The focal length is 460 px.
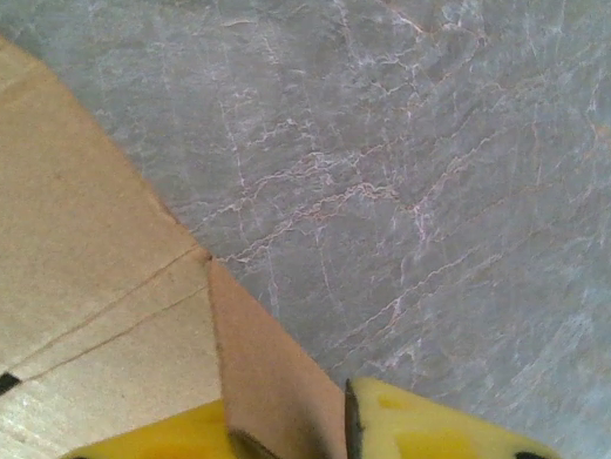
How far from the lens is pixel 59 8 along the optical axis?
114mm

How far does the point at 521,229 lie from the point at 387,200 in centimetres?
10.8

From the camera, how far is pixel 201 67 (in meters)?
0.137

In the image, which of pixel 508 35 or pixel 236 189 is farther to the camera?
pixel 508 35

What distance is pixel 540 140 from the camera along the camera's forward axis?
24.7 cm

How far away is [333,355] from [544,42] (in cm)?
18.2

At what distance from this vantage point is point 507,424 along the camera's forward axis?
315 millimetres

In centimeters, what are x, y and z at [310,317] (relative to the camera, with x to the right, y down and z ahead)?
(0.2, 3.6, 18.8)

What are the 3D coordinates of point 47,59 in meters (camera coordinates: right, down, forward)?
(-0.066, -0.043, 0.115)

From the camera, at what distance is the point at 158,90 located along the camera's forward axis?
0.133 metres

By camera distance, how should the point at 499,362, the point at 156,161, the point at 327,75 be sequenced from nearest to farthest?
the point at 156,161, the point at 327,75, the point at 499,362

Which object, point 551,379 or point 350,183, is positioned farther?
point 551,379

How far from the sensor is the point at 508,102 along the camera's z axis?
22.3 cm

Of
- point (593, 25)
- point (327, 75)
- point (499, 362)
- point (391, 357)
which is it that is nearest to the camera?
point (327, 75)

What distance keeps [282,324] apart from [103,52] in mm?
113

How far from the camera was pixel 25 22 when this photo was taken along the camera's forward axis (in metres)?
0.111

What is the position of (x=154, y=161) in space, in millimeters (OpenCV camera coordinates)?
(-45, -20, 137)

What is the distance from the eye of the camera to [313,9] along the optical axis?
15.3 centimetres

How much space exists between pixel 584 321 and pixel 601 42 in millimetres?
195

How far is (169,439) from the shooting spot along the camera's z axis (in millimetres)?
67

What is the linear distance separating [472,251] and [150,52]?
0.180m

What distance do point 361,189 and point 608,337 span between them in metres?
0.309
